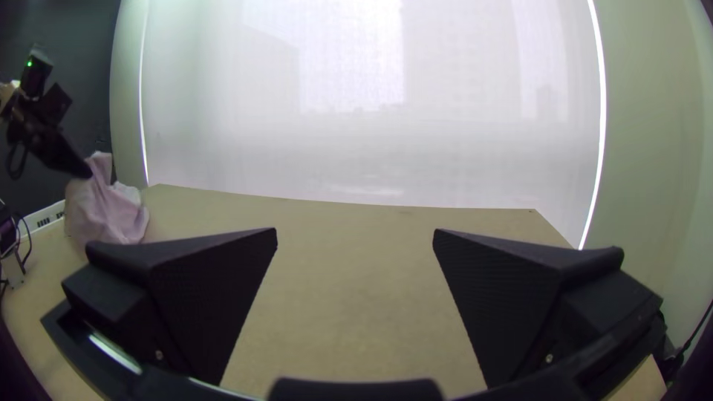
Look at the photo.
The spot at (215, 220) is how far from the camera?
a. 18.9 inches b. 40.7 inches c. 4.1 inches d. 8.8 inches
a. 18.9 inches
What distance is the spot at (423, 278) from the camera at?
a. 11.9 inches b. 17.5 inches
a. 11.9 inches
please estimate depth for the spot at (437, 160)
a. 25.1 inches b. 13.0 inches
a. 25.1 inches
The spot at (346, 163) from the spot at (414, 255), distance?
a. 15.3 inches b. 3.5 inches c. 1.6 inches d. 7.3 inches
a. 15.3 inches
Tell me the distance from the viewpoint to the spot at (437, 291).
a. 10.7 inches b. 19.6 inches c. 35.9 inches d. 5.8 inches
a. 10.7 inches
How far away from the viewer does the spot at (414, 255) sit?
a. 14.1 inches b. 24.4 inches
a. 14.1 inches
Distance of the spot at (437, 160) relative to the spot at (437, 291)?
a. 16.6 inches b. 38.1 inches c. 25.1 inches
a. 16.6 inches
